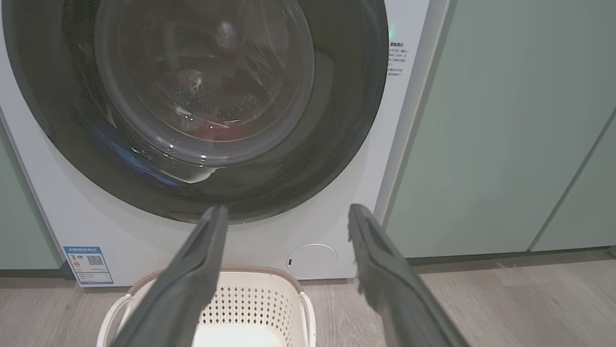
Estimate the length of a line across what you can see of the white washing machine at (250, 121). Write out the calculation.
Actual span ≈ 59.3 cm
Edges: (4, 121), (397, 121)
Apparent span = 397 - 4 = 393 px
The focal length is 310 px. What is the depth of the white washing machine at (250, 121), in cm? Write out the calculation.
Distance from the camera = focal length × actual span / apparent span = 310 × 59.3 / 393 = 46.8 cm
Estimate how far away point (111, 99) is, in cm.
45.1
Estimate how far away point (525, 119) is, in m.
0.548
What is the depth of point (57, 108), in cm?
41.0
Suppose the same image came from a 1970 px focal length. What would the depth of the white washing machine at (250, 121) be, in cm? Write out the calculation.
Distance from the camera = focal length × actual span / apparent span = 1970 × 59.3 / 393 = 297.3 cm
